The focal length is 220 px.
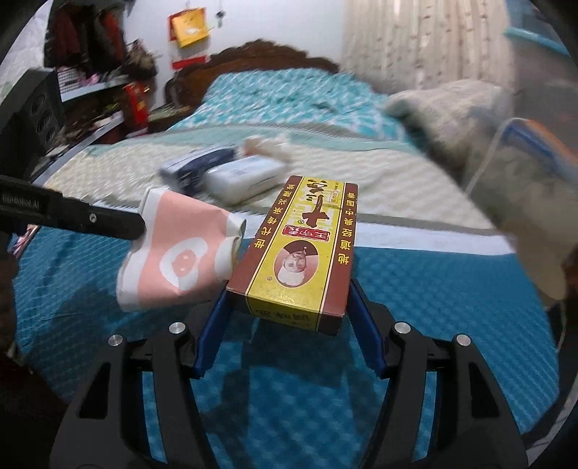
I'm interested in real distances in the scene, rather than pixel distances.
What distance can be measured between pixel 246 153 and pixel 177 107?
2020mm

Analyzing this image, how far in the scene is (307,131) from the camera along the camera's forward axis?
0.55m

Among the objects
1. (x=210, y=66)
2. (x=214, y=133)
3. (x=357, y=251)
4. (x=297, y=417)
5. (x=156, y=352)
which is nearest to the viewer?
(x=156, y=352)

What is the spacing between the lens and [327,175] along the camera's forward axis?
0.36m

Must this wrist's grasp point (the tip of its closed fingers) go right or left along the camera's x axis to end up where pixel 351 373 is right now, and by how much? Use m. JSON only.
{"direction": "right", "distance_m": 0.041}

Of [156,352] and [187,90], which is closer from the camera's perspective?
[156,352]

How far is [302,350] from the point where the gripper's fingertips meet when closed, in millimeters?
47

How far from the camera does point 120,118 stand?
1.38 meters

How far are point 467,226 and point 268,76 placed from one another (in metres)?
2.10

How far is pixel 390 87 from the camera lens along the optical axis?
139.7 centimetres

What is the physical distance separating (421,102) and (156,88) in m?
2.38

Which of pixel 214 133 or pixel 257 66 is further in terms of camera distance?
pixel 257 66

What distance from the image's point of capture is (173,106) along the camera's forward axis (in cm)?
172.8

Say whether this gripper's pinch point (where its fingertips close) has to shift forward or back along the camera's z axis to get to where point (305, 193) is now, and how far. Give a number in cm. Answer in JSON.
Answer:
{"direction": "forward", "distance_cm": 3.3}

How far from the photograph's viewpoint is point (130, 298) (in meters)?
0.11

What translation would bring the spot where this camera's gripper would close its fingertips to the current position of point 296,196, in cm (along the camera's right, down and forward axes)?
(0.4, -6.2, 3.0)

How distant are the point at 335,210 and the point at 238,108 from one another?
3.610 feet

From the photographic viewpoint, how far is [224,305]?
0.10m

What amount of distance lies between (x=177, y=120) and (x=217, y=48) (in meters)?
0.89

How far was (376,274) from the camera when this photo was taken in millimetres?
191

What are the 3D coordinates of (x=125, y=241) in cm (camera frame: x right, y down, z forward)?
(-18.8, 1.2, 20.8)

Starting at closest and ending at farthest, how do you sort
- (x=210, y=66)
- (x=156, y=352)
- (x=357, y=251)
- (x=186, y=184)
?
1. (x=156, y=352)
2. (x=357, y=251)
3. (x=186, y=184)
4. (x=210, y=66)

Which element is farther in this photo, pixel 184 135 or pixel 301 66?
pixel 301 66

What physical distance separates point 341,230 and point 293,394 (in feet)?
0.36

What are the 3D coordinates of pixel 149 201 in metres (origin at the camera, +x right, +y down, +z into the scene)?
(-0.102, -0.023, 0.139)

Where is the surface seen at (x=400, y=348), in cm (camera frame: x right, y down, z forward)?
(3.9, 4.1, 6.4)

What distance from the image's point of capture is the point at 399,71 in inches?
48.31
